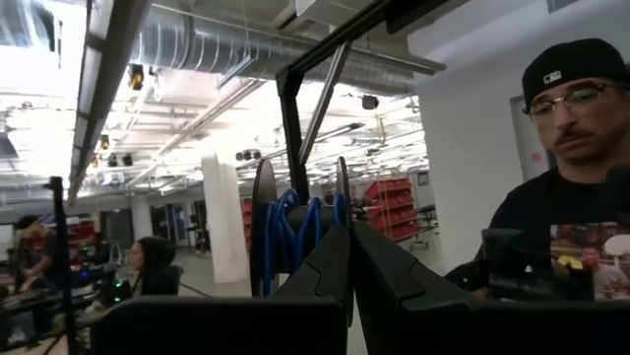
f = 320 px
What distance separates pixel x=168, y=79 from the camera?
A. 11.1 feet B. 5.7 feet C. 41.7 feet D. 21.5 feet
A. 11.1 feet
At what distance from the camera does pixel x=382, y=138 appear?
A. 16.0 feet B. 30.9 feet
A. 16.0 feet
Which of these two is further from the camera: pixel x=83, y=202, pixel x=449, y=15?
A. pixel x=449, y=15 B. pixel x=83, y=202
B. pixel x=83, y=202
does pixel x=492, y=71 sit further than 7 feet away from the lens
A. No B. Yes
B. Yes
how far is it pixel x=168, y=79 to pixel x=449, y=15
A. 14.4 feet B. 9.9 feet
B. 9.9 feet
